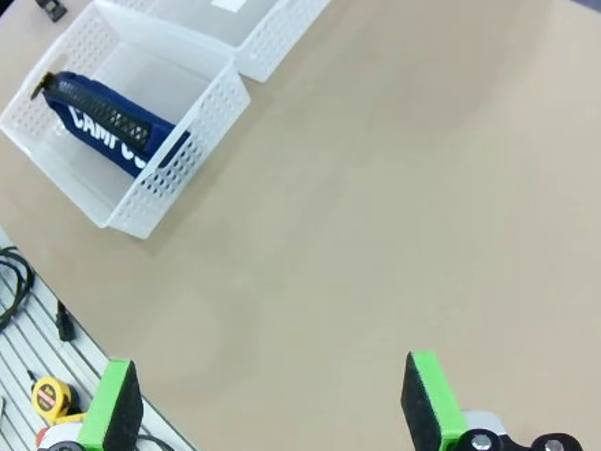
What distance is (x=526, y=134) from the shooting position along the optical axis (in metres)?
0.43

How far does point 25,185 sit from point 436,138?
1.741 feet

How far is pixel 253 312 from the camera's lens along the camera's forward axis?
0.45 metres

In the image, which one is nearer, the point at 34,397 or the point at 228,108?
the point at 228,108

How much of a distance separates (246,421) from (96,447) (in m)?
0.34

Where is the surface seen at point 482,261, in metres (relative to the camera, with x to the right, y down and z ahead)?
(0.155, 0.030, 0.404)

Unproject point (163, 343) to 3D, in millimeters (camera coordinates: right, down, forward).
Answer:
(-134, 116, 466)

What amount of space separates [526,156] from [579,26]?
17.9 centimetres

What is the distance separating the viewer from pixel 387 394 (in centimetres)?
39.0

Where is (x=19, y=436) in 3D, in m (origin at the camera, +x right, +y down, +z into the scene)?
(-0.426, 0.327, 0.631)

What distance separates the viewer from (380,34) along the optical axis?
1.693ft

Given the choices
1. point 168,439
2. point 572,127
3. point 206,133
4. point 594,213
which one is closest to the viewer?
point 594,213

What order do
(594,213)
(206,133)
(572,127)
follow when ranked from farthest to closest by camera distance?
(206,133)
(572,127)
(594,213)

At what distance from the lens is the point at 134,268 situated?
50.5 centimetres

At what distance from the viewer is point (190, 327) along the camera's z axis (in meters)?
0.46

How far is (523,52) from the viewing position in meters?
0.46

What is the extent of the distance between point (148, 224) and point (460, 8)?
16.31 inches

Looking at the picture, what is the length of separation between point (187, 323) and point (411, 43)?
1.212 ft

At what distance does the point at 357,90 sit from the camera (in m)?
0.50

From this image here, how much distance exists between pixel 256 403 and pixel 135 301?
0.557 ft

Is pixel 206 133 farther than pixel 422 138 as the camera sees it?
Yes

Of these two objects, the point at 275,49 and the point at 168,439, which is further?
the point at 168,439

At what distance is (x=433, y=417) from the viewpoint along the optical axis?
107mm
